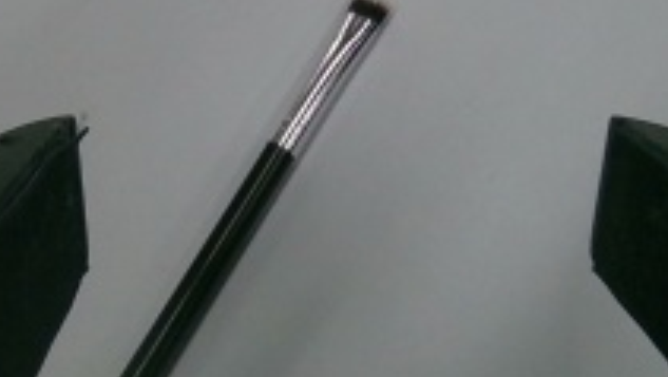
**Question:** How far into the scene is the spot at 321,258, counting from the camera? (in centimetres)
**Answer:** 15.9

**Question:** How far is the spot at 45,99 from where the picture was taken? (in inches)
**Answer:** 6.7

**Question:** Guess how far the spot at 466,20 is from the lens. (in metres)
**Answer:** 0.176

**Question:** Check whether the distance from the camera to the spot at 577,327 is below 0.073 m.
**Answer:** no

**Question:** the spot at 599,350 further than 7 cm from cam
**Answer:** yes

